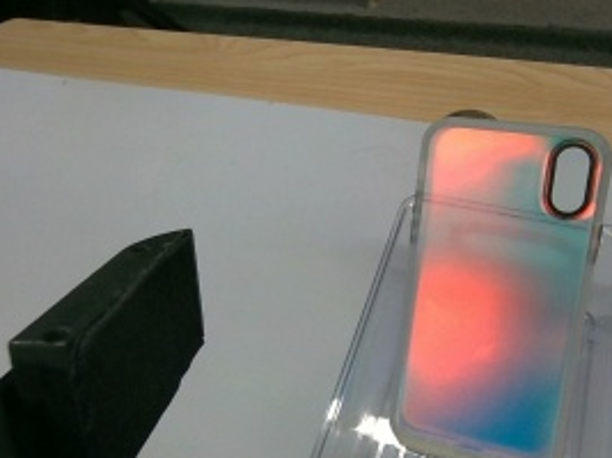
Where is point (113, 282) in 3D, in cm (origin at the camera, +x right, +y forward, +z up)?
(-2.8, 7.9, -0.8)

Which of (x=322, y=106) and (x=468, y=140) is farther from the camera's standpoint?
(x=322, y=106)

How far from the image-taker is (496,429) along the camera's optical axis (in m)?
0.20

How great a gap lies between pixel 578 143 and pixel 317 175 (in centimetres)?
18.2

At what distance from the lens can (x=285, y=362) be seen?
0.878 ft

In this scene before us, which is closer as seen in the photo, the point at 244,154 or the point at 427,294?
the point at 427,294

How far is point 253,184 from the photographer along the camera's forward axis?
1.124 ft

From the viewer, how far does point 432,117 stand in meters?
0.36

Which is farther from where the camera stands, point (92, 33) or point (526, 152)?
point (92, 33)

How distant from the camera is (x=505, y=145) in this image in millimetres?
190

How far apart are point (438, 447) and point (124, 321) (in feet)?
0.61

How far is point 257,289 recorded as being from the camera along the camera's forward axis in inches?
11.69

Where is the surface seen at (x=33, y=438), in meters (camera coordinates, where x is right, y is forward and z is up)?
(-0.034, 0.068, -0.026)

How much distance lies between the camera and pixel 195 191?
1.160 feet

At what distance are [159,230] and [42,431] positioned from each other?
283mm

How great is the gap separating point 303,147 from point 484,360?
200 mm

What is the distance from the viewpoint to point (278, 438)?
9.74 inches
